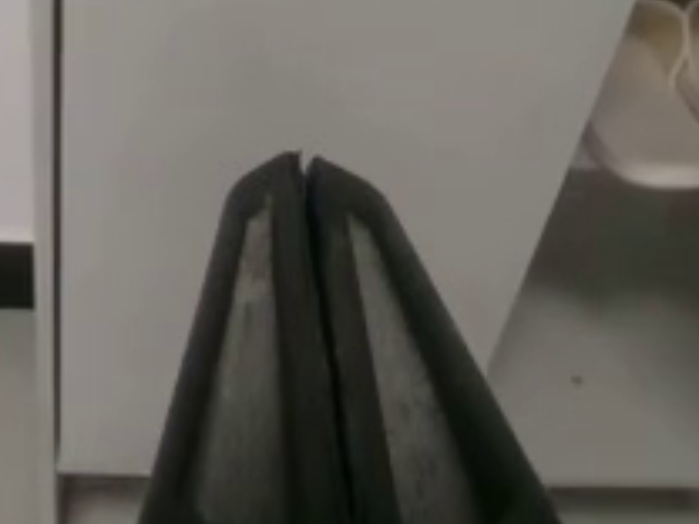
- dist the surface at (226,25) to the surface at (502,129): 0.147 metres
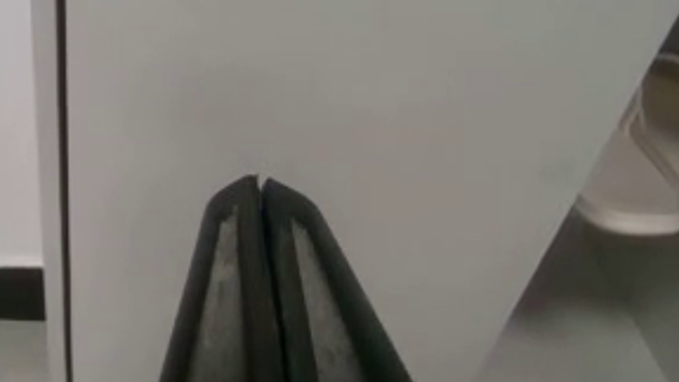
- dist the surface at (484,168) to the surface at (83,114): 0.180 metres
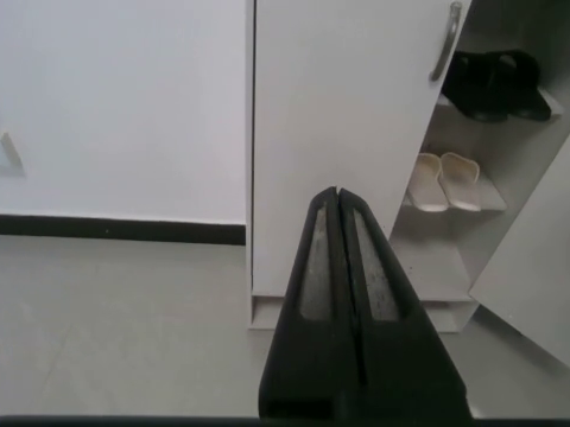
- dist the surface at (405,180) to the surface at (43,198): 0.914 metres
